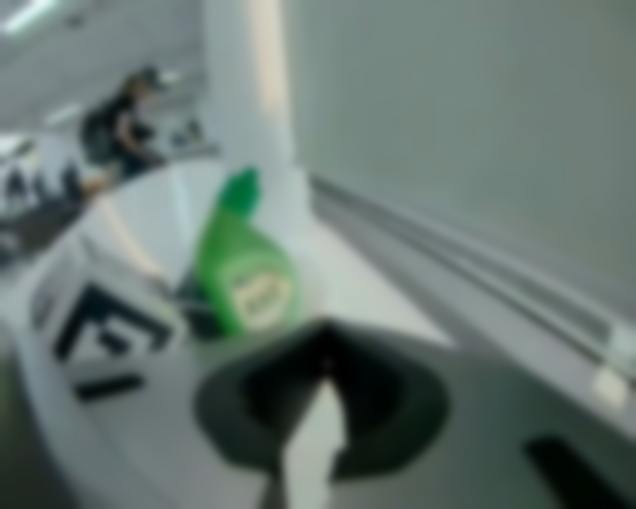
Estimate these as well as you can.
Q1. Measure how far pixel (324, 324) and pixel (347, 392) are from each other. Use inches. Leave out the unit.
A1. 1.4

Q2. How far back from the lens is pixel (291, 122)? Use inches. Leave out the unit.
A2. 16.7

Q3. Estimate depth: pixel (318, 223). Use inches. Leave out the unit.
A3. 24.9

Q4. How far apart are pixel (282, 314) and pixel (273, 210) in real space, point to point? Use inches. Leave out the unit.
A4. 15.2

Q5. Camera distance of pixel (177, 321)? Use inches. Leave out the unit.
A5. 4.3

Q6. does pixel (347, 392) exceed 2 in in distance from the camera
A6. Yes

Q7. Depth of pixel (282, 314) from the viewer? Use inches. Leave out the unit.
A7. 7.9

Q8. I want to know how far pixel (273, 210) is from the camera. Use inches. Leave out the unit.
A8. 21.1

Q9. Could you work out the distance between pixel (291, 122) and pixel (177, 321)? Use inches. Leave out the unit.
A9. 18.4

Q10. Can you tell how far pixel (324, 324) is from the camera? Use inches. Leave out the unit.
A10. 4.1

